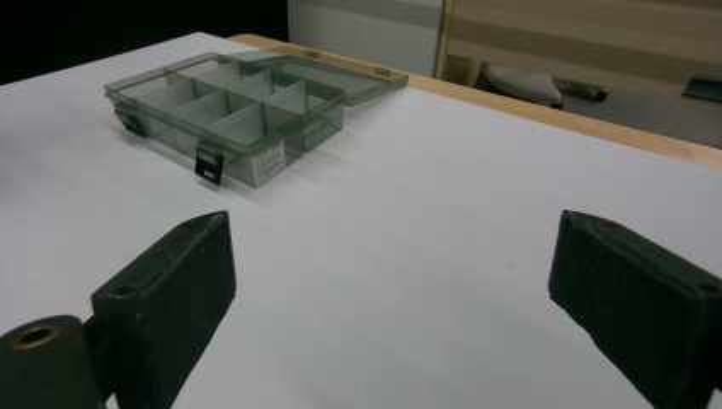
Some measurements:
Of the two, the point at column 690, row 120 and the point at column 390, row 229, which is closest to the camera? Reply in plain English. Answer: When the point at column 690, row 120 and the point at column 390, row 229 are compared by distance to the camera, the closer is the point at column 390, row 229.
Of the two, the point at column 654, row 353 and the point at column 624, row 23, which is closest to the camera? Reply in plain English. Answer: When the point at column 654, row 353 and the point at column 624, row 23 are compared by distance to the camera, the closer is the point at column 654, row 353.
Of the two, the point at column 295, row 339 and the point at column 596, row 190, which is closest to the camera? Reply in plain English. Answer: When the point at column 295, row 339 and the point at column 596, row 190 are compared by distance to the camera, the closer is the point at column 295, row 339.
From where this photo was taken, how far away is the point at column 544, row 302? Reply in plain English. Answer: Along the camera's viewing axis, the point at column 544, row 302 is 222mm out.
